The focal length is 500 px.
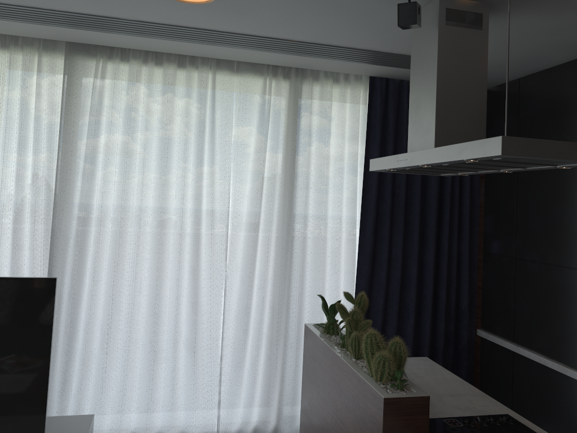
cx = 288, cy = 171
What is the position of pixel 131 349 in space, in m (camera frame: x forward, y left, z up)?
(3.18, 1.00, -1.13)

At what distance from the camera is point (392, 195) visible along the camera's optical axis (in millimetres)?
3585

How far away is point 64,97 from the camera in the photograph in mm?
3173

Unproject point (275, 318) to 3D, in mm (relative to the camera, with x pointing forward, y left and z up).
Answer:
(3408, 87, -1001)

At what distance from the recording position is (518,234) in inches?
131

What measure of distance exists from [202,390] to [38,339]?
1.68 m

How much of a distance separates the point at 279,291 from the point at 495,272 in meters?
1.54

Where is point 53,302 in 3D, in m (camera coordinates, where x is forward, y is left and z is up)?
(1.89, 0.89, -0.49)

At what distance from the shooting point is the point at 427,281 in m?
3.62

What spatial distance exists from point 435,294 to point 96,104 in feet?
8.94

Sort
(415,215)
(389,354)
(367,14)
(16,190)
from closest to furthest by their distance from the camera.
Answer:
(389,354) → (367,14) → (16,190) → (415,215)

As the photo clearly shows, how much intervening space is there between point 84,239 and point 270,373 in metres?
1.52

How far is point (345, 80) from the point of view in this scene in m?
3.61

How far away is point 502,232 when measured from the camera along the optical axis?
11.4 ft

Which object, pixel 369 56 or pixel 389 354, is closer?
pixel 389 354

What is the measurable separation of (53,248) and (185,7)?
1.74 metres

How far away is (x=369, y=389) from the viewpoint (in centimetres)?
184

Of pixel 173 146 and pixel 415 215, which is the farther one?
pixel 415 215

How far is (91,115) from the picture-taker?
3.15 meters

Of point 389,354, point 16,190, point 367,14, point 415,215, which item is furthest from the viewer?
point 415,215

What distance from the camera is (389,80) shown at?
364cm

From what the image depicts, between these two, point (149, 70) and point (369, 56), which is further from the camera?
point (149, 70)

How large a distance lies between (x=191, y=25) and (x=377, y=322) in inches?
92.3
